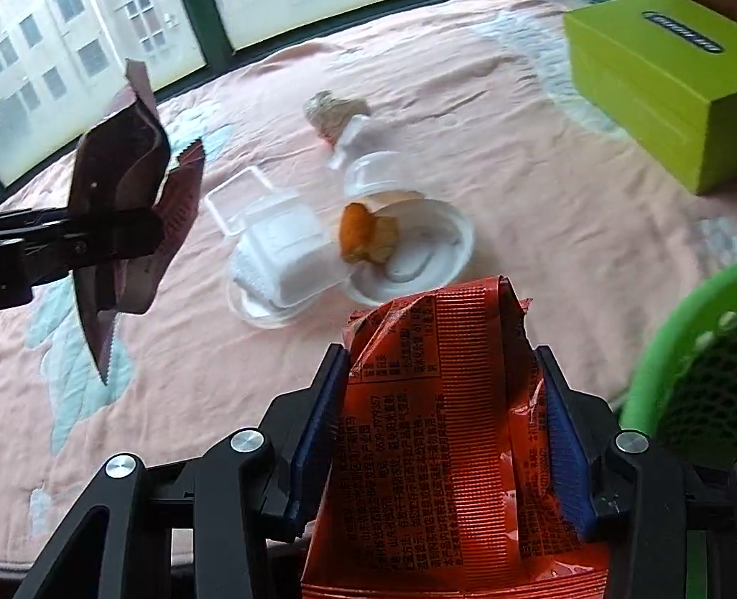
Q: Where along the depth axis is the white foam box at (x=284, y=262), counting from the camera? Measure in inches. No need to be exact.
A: 11in
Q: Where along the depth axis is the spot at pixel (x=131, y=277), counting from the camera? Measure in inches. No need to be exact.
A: 6in
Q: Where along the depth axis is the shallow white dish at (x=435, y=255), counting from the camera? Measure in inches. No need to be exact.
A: 12in
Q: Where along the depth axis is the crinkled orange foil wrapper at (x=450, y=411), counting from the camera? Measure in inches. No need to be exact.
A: 4in
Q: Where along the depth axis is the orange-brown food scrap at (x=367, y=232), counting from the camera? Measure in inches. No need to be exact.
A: 12in
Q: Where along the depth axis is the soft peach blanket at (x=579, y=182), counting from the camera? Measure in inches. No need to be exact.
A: 12in
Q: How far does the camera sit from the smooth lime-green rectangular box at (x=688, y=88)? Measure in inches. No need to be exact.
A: 9in
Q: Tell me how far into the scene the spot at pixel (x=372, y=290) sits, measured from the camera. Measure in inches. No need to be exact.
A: 12in
